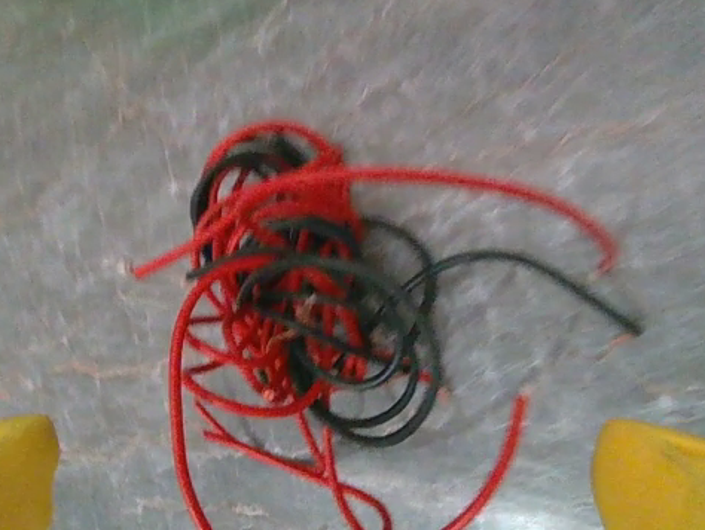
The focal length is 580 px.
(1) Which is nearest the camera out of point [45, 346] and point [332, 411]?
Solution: Point [332, 411]
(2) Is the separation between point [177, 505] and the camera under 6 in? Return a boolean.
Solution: False
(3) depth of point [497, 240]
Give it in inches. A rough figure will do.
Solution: About 8 in
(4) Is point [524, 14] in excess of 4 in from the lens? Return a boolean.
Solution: True
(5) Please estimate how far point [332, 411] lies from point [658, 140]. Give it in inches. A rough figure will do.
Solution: About 5 in
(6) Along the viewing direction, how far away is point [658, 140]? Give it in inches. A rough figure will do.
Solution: About 7 in
